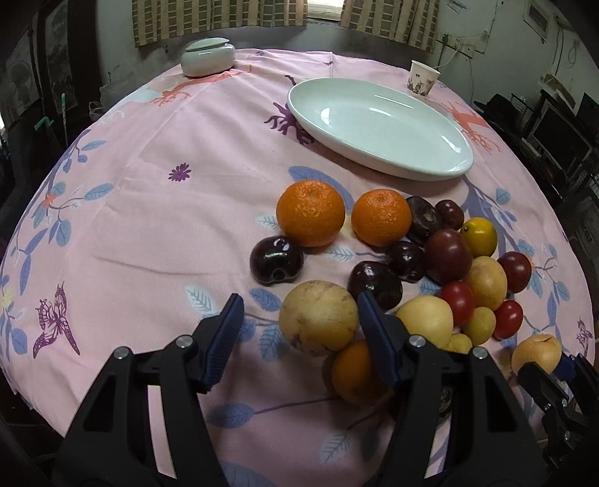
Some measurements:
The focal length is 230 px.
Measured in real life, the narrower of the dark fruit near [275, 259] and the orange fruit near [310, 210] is the dark fruit.
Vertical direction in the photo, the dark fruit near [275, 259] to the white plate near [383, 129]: up.
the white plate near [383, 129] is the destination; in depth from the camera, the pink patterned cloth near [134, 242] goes farther
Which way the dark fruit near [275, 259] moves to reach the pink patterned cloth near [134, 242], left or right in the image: left.
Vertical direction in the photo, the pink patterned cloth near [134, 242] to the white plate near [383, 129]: up.
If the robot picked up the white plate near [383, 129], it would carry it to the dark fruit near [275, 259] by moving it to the left in the frame.
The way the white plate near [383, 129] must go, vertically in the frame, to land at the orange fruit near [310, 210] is down.
